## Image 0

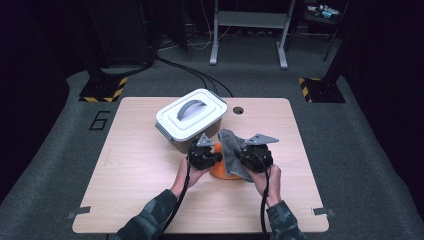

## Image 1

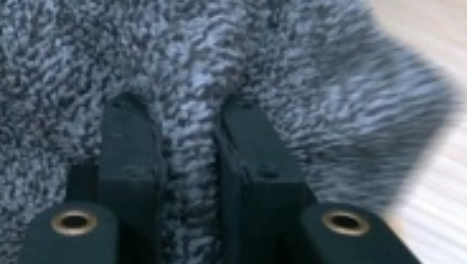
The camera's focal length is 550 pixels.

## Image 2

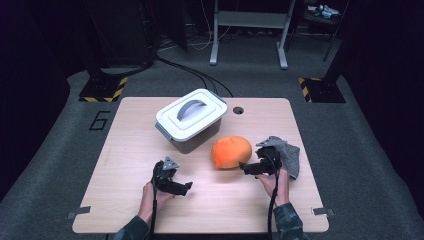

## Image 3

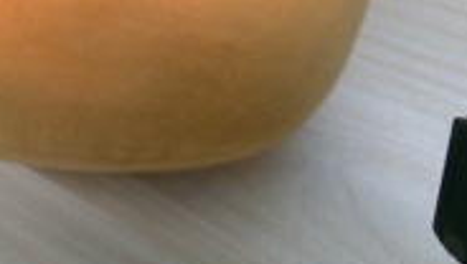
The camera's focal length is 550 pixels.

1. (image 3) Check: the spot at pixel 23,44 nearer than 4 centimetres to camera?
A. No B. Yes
A. No
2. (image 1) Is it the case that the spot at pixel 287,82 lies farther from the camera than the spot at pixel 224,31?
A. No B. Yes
B. Yes
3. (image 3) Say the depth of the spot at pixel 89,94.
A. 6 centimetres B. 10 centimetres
B. 10 centimetres
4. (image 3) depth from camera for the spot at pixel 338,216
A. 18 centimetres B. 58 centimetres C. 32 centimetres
A. 18 centimetres
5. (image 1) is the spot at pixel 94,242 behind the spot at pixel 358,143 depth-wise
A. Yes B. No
B. No
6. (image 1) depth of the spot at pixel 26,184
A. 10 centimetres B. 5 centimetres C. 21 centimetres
A. 10 centimetres
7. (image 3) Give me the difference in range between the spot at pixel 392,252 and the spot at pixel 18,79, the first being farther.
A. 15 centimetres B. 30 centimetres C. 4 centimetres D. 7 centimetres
D. 7 centimetres
